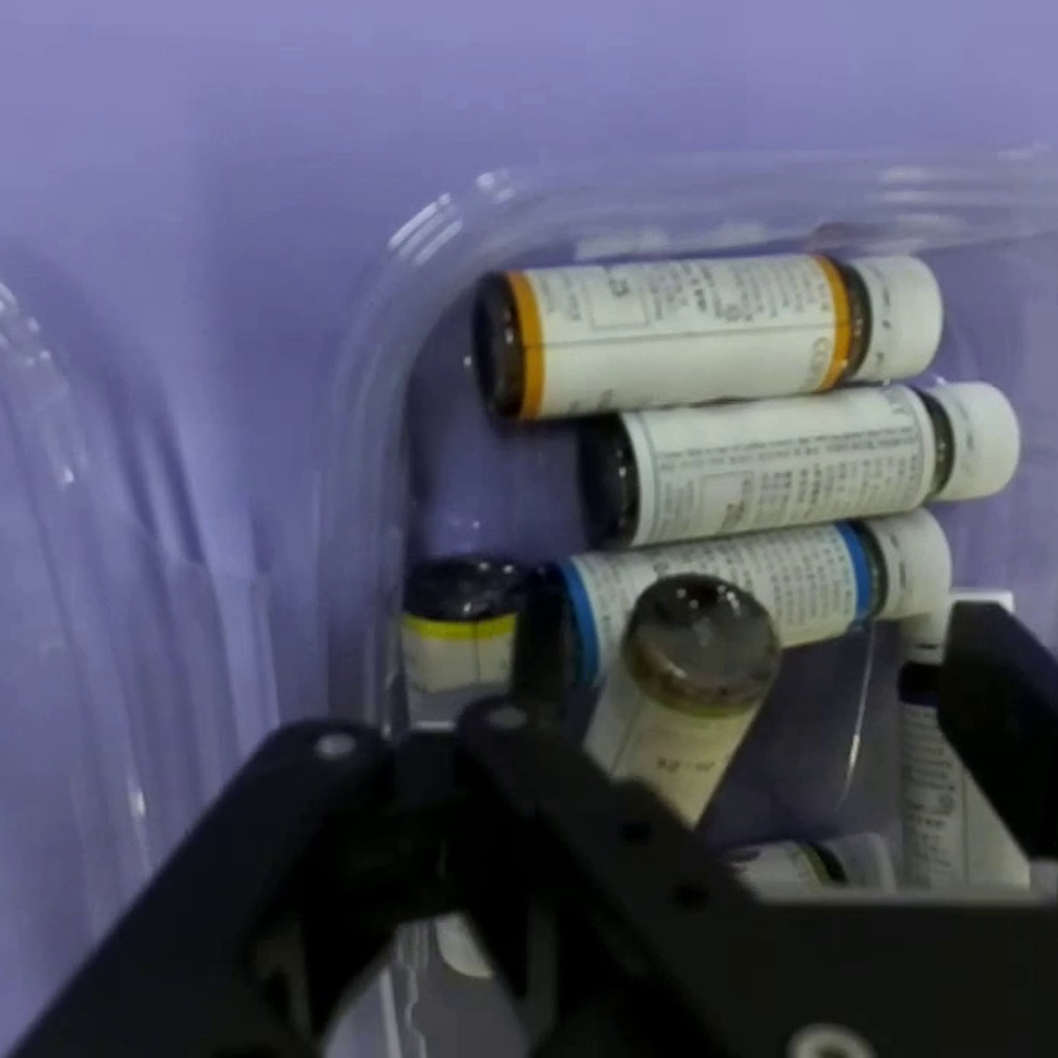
1. Would a 0.04 meters slot accommodate the small bottle located at column 722, row 328 widthwise?
Yes
2. Need the small bottle located at column 722, row 328's length. Give it in metres.
~0.08 meters
